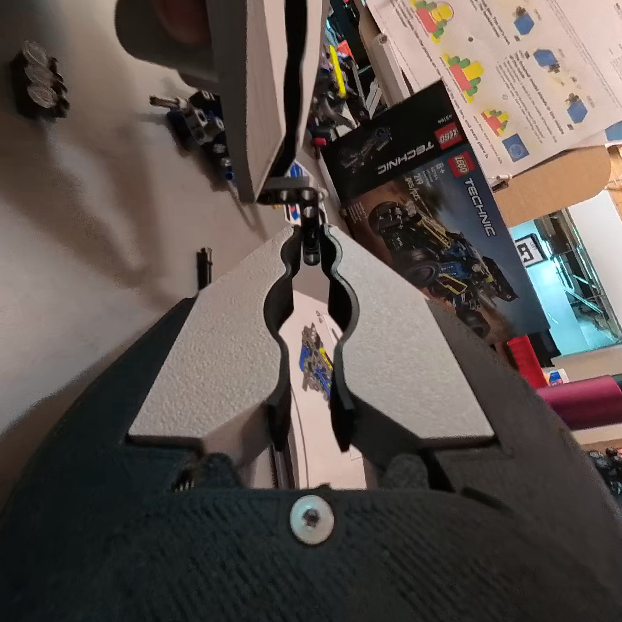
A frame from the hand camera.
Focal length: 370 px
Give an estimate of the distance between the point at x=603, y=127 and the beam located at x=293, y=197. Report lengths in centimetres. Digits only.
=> 51.9
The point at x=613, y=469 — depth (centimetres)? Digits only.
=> 201.8
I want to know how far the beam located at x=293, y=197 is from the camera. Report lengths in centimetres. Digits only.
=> 13.1
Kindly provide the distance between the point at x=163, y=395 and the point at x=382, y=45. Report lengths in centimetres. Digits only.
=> 48.8
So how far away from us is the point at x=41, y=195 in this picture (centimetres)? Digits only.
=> 11.6
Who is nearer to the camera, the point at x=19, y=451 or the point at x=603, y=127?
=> point at x=19, y=451
